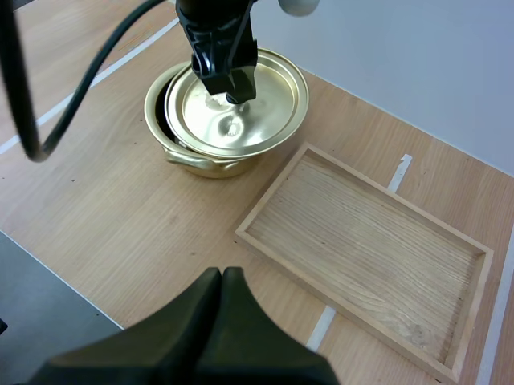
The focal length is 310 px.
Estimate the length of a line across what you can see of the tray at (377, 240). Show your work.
Real size ≈ 26.0 cm
Edge pixels: (271, 184), (474, 321)
Size in pixels = √((474 - 271)² + (321 - 184)²) = 245 px
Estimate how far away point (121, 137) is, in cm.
41.9
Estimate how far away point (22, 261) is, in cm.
98.9
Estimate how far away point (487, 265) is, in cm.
35.2
